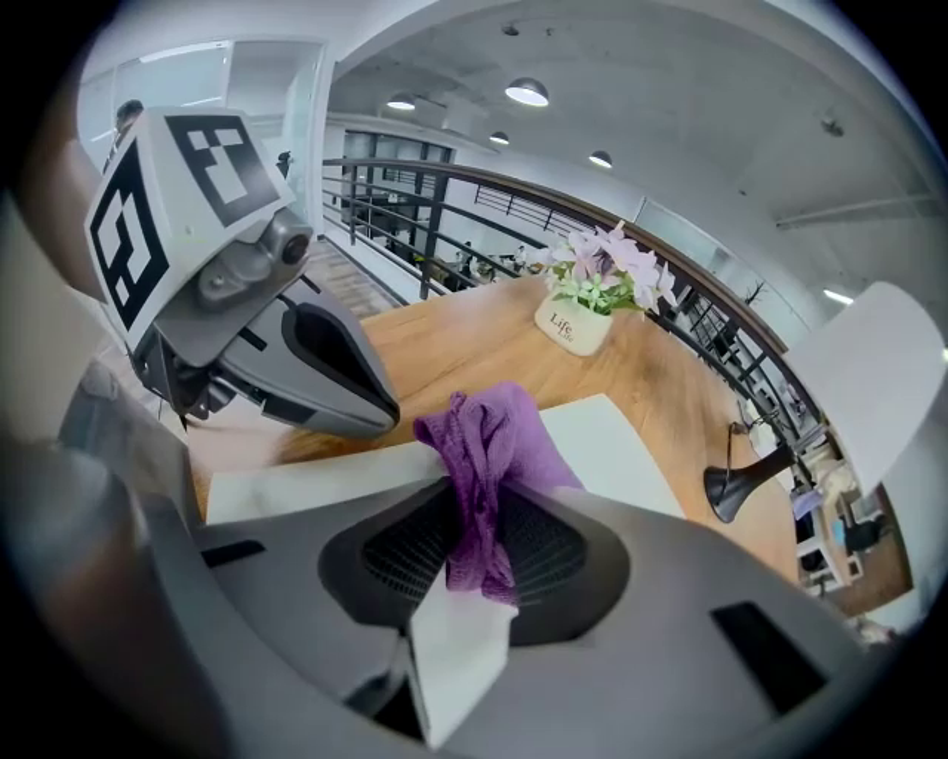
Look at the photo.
How long do you think the flower pot is, in inches? Leave out the unit.
4.7
depth check: the purple cloth near [492, 439] vs the flower pot, which is farther
flower pot
will need to grip the flower pot, how wide is it
In inches, please. Leave out the unit.
2.7
